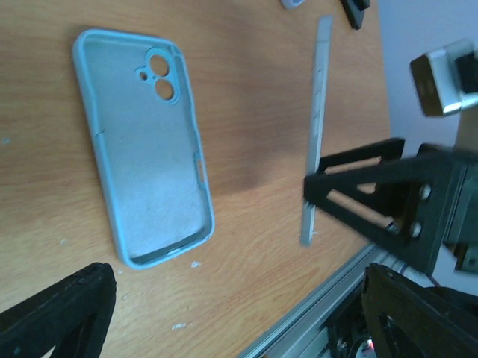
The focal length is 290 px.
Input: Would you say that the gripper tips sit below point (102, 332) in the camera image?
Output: No.
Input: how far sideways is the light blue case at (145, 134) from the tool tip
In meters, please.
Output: For the light blue case at (145, 134): 0.065 m to the left.
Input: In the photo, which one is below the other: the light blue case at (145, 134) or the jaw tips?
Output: The jaw tips appear below the light blue case at (145, 134) in the photo.
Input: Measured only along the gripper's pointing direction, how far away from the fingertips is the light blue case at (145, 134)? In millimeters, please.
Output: It's 121 mm.
